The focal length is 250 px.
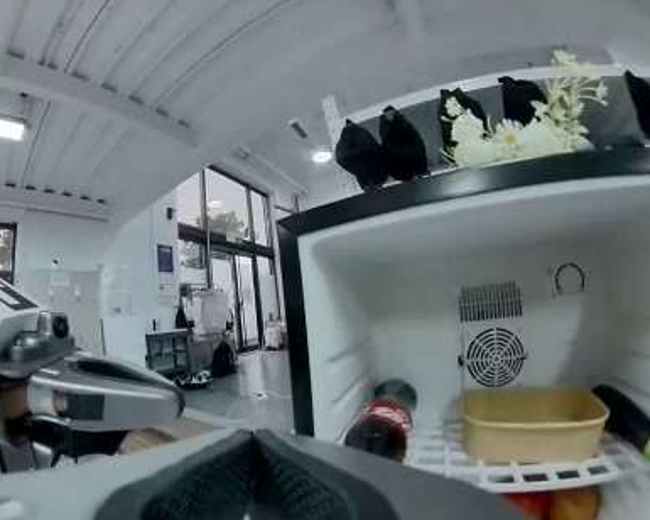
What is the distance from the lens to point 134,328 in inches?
101.75

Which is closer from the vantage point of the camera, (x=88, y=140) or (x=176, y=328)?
(x=88, y=140)

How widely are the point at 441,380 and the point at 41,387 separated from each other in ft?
1.50

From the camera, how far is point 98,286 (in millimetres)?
2282

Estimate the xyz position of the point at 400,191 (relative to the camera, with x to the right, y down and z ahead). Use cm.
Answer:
(6.0, -5.4, 20.6)

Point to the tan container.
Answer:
(536, 422)

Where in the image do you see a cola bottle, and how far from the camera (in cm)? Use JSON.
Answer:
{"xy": [384, 419], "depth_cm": 23.1}

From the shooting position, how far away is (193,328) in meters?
3.31

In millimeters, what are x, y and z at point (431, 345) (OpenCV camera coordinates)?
(163, 121, 371)

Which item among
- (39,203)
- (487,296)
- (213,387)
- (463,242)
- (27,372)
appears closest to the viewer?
(27,372)

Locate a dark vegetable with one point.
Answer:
[633, 422]

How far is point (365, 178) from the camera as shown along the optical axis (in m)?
0.89

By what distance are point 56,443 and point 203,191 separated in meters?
4.88

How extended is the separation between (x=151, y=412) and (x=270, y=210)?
242.99 inches

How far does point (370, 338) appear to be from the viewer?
378mm

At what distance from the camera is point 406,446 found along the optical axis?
216 mm

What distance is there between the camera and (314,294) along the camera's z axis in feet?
0.75

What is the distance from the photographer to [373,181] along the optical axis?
883mm

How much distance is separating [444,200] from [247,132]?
2222mm

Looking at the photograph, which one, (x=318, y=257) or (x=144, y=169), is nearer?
(x=318, y=257)
